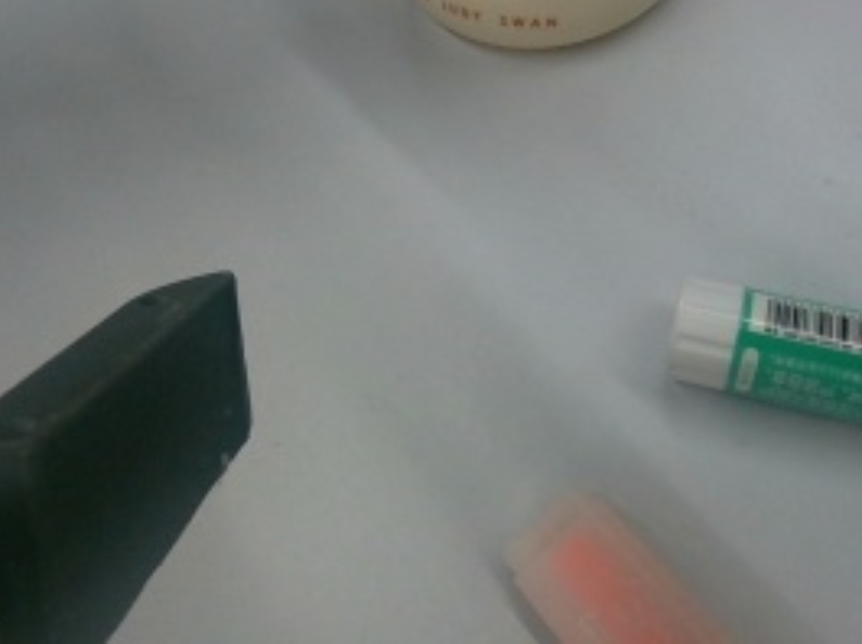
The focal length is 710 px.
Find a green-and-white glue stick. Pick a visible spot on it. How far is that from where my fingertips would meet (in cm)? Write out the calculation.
Where the fingertips would meet: pixel (568, 293), depth ≈ 11.2 cm
Green-and-white glue stick: pixel (805, 343), depth ≈ 15.1 cm
Ahead = object depth - fingertip depth = 15.1 - 11.2 = 3.9 cm
Right of the fingertips ≈ 5.4 cm
Down from the fingertips ≈ 1.3 cm
Total distance = √(ahead² + right² + down²) = √(3.9² + 5.4² + 1.3²) = 6.8 cm
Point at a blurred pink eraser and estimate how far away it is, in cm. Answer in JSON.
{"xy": [613, 561], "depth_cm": 14.4}
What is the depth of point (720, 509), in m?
0.16
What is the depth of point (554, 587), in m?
0.15
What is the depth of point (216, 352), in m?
0.08
